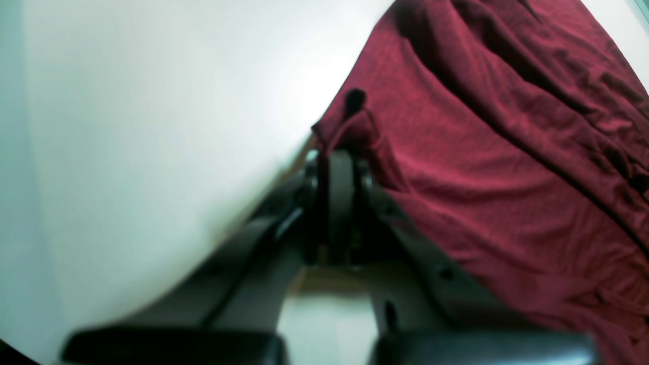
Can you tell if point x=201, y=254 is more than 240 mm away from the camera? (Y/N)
N
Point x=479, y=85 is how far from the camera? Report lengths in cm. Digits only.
23.7
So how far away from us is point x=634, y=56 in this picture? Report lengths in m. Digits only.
0.342
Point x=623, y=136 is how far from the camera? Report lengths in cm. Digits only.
30.2
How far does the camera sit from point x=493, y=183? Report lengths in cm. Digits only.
22.5
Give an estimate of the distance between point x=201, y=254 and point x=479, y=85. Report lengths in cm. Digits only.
25.2
